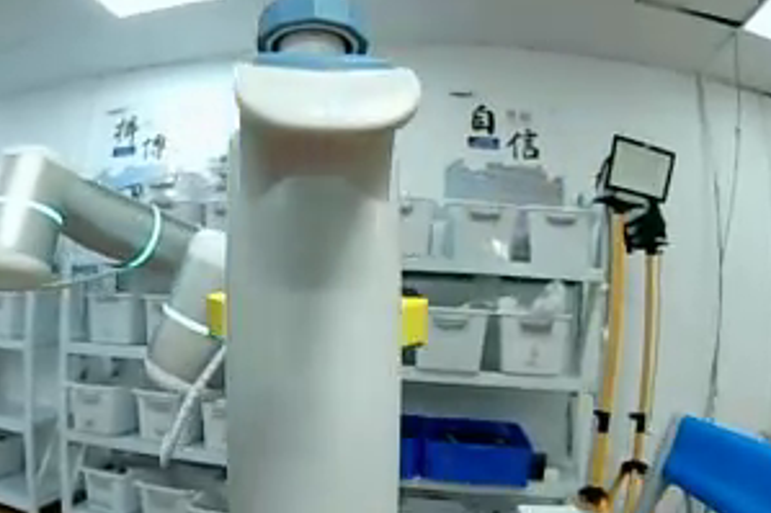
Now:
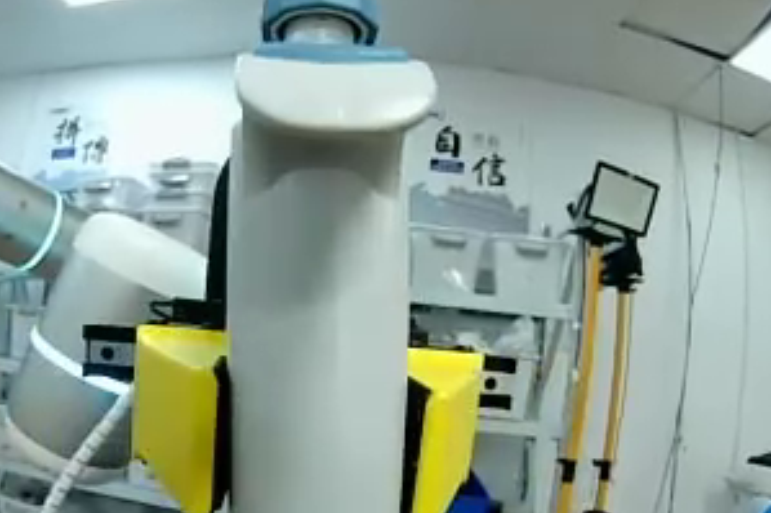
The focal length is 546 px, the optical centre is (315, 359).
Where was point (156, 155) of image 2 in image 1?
[213, 150]
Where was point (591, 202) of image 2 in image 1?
[611, 173]
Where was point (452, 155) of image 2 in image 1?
[487, 132]
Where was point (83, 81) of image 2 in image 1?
[137, 82]
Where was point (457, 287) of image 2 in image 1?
[497, 256]
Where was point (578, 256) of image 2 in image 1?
[605, 223]
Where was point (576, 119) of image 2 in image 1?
[603, 90]
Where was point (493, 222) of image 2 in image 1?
[529, 194]
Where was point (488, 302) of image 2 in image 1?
[525, 269]
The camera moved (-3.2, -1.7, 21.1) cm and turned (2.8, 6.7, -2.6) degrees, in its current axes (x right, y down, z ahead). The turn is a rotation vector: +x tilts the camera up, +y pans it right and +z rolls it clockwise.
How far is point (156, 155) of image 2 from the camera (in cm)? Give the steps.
Match in image 1: (213, 150)
Lens distortion: too large to triangulate
Depth by eye ≈ 252.3 cm
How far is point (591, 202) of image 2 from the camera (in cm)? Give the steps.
Match in image 1: (611, 173)
Lens distortion: too large to triangulate
Depth by eye ≈ 153.7 cm
